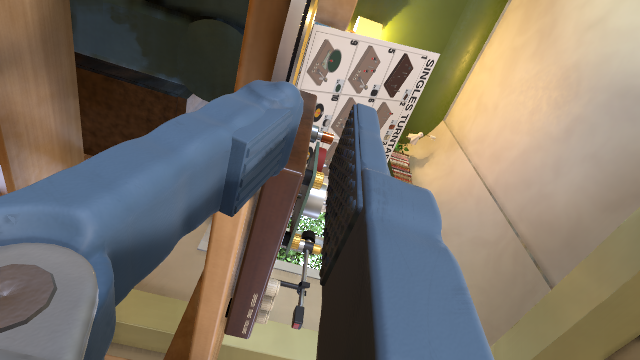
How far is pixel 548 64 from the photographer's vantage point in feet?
9.80

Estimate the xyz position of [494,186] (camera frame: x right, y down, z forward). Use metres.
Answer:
(1.672, 0.062, 3.247)

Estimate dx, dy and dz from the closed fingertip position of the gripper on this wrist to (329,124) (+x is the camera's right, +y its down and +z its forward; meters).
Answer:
(0.011, -0.092, 0.536)

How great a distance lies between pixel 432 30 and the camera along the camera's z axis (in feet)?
14.39

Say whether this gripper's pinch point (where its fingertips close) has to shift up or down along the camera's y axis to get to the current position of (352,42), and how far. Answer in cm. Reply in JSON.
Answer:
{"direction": "up", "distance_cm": 22.0}

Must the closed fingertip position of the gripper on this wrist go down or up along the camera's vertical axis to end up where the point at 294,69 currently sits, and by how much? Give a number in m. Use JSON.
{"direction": "up", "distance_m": 0.046}

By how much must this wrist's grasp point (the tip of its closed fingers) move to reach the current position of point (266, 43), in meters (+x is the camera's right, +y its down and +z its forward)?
(-0.041, -0.066, 0.067)

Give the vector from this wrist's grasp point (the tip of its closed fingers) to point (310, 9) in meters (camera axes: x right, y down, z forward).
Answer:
(-0.013, -0.074, 0.041)

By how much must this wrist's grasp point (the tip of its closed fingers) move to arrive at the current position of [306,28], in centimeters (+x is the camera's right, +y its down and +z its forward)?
(-1.6, -7.2, 6.0)

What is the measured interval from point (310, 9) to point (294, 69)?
0.03 meters

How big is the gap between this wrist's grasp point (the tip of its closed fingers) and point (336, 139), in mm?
575

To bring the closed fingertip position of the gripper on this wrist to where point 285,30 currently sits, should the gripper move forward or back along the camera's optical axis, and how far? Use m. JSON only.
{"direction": "forward", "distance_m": 0.022}

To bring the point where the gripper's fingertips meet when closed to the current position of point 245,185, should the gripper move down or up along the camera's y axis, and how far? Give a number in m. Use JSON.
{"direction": "down", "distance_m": 0.021}

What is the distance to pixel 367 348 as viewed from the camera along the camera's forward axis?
52mm

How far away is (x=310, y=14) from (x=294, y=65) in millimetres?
42

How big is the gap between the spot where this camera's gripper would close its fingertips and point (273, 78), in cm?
5.6

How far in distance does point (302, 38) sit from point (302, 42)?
0.052 feet

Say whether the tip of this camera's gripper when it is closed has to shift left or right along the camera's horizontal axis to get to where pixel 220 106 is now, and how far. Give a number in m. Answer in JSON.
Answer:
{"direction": "left", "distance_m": 0.037}

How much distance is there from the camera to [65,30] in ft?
2.28

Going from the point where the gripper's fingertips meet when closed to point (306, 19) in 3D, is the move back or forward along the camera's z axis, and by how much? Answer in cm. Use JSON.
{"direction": "forward", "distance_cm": 2.8}
